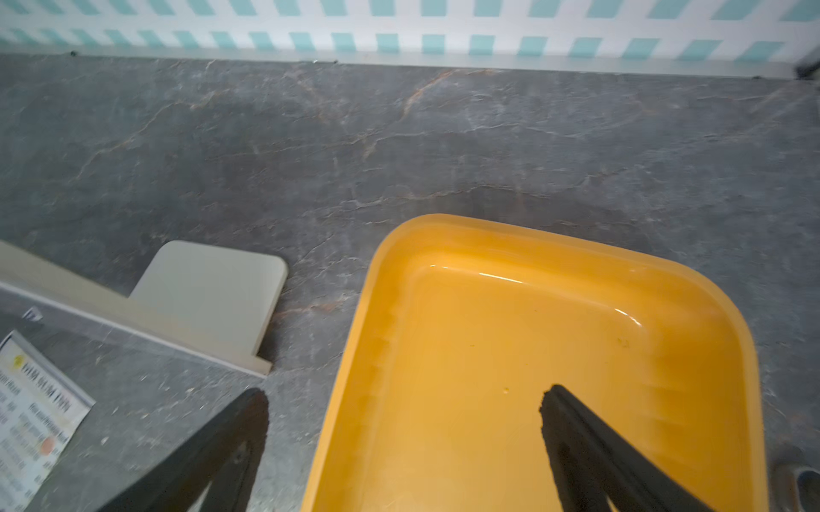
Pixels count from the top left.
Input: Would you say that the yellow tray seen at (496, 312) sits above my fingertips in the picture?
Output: Yep.
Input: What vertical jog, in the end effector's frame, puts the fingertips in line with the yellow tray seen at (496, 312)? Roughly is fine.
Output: Move 0.08 m down.
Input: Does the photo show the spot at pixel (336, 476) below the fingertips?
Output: Yep.
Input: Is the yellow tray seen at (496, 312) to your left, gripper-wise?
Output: nope
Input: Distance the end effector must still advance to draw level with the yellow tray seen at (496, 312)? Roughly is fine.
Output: Still 0.15 m.
